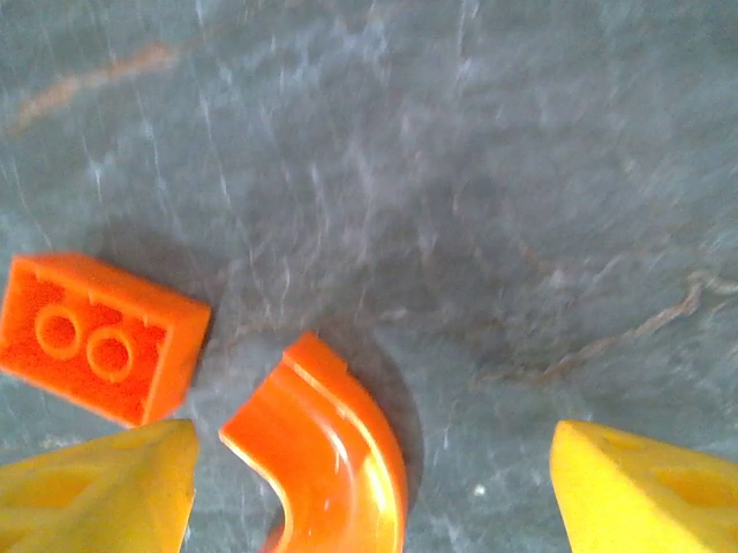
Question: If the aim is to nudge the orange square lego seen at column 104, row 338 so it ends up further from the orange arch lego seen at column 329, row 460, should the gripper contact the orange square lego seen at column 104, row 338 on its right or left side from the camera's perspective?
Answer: Right.

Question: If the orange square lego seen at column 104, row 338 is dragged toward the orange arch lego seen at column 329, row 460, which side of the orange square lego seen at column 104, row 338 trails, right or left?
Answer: Left.

